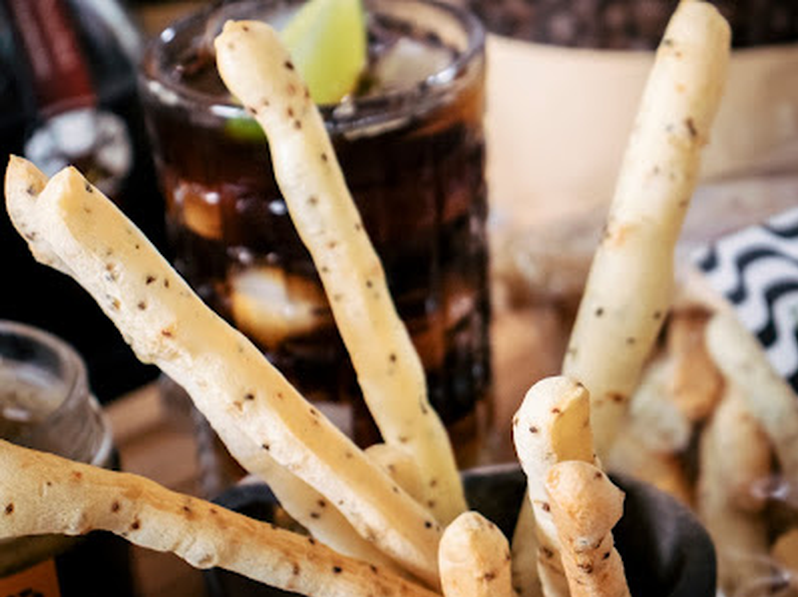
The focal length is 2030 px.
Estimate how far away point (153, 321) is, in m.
0.371
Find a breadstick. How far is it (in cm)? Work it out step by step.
Pixel: (339, 253)
Endpoints: (239, 21), (452, 517)
Size in the image = sqrt((452 - 239)^2 + (517 - 21)^2) = 540 px
Physical size: about 10.8 cm
Depth = focal length * physical size / size in the image = 2030 * 10.8 / 540 = 40.6 cm
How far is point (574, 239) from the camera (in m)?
0.604
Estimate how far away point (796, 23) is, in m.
0.629
